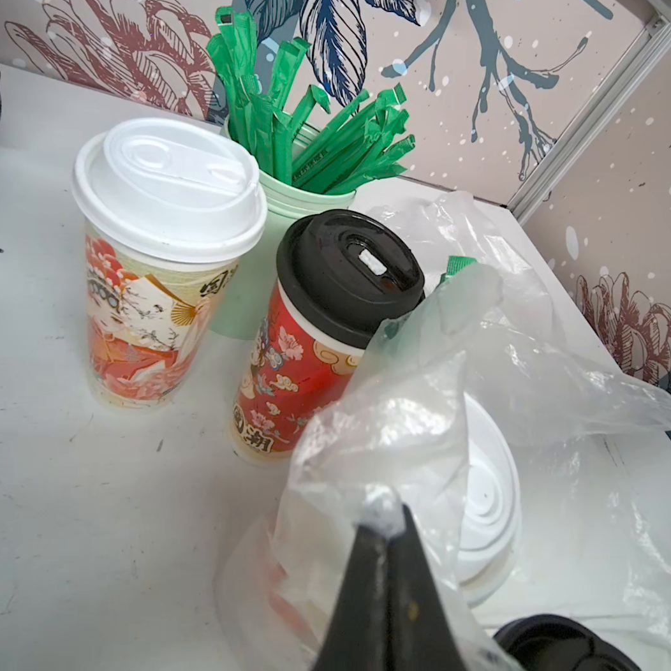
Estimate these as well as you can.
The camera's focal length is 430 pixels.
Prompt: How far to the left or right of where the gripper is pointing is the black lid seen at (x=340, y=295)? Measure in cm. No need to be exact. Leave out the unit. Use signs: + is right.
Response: -2

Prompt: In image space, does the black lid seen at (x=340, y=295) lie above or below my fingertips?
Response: above

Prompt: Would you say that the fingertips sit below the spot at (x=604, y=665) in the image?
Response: no

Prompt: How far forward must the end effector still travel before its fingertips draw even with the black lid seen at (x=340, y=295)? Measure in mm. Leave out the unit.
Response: 121

